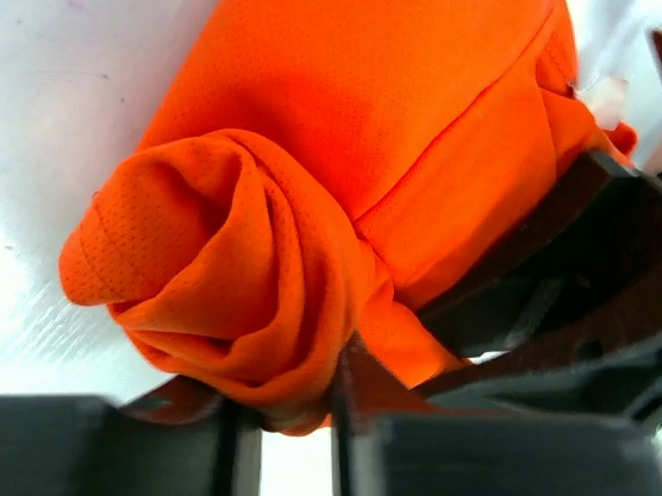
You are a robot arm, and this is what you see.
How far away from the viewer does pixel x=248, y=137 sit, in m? roughly 0.103 meters
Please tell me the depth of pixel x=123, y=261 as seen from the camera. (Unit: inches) roughly 3.6 inches
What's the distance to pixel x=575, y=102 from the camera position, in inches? roughly 7.1 inches
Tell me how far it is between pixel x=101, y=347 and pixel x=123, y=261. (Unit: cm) roughly 5.7 centimeters
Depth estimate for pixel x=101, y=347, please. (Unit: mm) roughly 135 millimeters
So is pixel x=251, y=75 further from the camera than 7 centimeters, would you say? yes
